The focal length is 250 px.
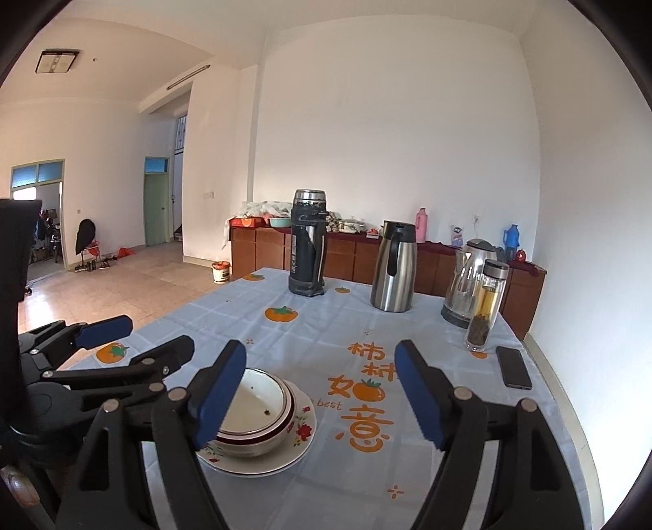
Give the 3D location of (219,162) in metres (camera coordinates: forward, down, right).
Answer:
(3.254, -1.763, -1.493)

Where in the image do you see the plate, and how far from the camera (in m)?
(285, 457), 0.228 m

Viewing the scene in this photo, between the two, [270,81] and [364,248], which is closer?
[364,248]

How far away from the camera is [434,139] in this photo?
2.177m

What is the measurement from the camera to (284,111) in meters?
2.711

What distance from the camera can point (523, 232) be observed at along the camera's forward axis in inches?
79.97

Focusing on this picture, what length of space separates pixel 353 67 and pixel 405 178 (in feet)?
5.207

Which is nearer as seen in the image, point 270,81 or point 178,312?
point 178,312

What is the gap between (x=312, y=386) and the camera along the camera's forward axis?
0.405m

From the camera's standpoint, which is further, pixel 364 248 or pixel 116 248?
pixel 116 248

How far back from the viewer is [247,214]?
2.891m

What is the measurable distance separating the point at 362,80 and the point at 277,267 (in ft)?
8.211

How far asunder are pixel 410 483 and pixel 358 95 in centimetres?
322.0

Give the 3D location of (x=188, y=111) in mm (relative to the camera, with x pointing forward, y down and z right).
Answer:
(3266, -3006, -2320)

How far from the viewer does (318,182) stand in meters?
2.821

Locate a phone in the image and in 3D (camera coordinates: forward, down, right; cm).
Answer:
(514, 367), at (41.5, 20.1, 44.7)

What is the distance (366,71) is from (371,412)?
3.290 meters

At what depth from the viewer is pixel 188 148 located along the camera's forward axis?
346.4 cm

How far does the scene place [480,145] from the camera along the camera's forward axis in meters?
1.980
